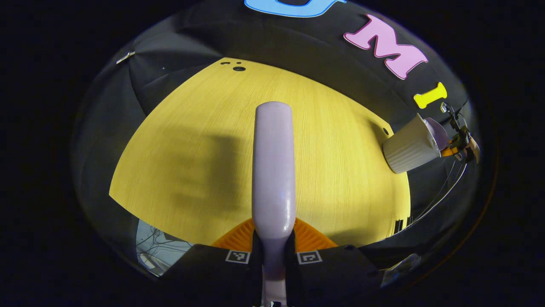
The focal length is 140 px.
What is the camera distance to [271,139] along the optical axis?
0.390 feet

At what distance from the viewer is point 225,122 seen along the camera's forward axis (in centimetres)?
30.4

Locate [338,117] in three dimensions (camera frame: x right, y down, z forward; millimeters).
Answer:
(247, -165, 447)

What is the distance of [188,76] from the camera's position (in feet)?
1.430

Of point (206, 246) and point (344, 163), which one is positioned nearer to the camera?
point (206, 246)

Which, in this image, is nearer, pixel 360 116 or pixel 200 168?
pixel 200 168

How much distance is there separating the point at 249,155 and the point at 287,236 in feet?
0.682

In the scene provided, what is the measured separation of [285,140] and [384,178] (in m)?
0.481

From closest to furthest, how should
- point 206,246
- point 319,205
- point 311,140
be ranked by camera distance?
point 206,246 < point 319,205 < point 311,140

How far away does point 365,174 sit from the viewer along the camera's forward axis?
346mm

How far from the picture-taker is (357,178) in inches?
12.95

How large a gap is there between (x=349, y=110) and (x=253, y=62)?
0.524 m

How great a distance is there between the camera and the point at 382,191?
1.102 feet

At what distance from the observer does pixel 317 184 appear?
28.8cm

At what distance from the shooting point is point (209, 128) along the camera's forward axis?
0.283m

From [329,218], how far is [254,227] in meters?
0.217

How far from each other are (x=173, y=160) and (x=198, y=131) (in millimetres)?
93

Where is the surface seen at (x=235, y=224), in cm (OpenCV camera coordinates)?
(-6.4, 13.4, 20.4)

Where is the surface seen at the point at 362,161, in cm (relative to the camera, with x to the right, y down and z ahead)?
(28.8, 2.1, 36.8)

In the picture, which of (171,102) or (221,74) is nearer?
(171,102)

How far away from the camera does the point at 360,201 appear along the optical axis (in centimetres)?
29.5

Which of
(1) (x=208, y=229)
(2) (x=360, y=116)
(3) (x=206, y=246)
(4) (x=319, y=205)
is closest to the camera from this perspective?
(3) (x=206, y=246)

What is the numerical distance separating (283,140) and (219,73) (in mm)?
491
